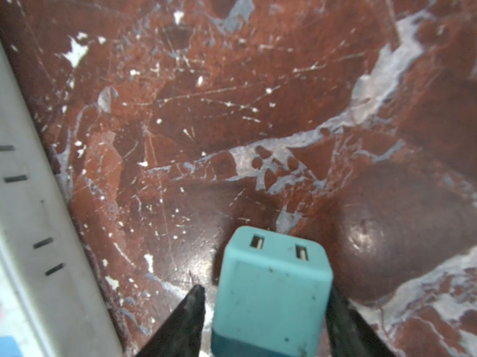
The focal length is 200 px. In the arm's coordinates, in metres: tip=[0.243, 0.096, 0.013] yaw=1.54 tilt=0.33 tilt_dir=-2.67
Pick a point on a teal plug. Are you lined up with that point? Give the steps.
Teal plug: at (274, 271)
Spot straight below the gripper: (259, 294)
Gap right in the picture ~ 0.008 m
Gap up in the picture ~ 0.024 m
Picture right, in the arm's axes = (cos(yaw), sin(yaw)) = (cos(1.54), sin(1.54)) = (0.031, 1.000)
Picture up, in the arm's axes = (-sin(yaw), cos(yaw)) = (-1.000, 0.031)
Move = gap right * picture right + gap up * picture up = 0.008 * (0.031, 1.000) + 0.024 * (-1.000, 0.031) = (-0.024, 0.009) m
New position = tip + move = (0.243, 0.096) + (-0.024, 0.009) = (0.219, 0.105) m
Distance to move = sqrt((-0.024)**2 + 0.009**2) = 0.026 m
Lined up (within 0.02 m)? 0.026 >= 0.02, so no
